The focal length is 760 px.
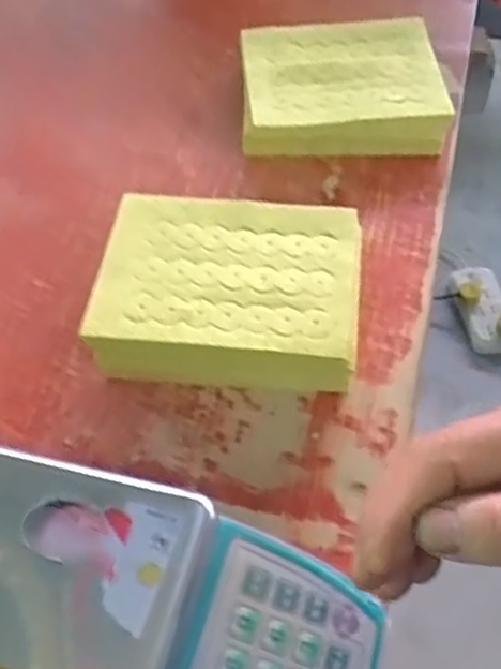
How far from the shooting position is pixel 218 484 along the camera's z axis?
45.8cm

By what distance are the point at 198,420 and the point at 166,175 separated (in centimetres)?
22.1

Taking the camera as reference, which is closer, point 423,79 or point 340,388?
point 340,388

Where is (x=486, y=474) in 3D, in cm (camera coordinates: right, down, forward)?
(8.2, 4.8, 25.7)

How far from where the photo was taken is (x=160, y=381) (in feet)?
1.618

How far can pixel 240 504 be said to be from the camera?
17.73 inches

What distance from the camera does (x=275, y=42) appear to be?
2.058 ft

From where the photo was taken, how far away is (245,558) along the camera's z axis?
35.9cm

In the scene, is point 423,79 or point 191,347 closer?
point 191,347

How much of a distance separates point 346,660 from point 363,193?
1.132 ft

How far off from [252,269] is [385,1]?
449 millimetres

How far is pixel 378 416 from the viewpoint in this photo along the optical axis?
47.6cm

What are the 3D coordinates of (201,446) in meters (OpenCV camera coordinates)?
(-0.029, 0.069, 0.473)

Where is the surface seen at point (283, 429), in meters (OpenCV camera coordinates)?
(0.021, 0.060, 0.478)

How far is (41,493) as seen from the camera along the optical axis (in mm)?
350

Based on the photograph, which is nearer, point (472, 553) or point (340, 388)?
point (472, 553)

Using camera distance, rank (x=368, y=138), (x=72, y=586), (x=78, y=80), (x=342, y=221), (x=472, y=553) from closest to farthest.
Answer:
(x=472, y=553), (x=72, y=586), (x=342, y=221), (x=368, y=138), (x=78, y=80)

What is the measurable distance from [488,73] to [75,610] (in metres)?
1.872

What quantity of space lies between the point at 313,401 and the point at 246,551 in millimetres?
146

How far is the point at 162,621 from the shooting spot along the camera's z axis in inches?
12.69

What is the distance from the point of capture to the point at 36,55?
67.8 centimetres

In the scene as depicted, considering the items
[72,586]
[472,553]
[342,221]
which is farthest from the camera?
[342,221]

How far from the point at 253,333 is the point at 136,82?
30.9 cm
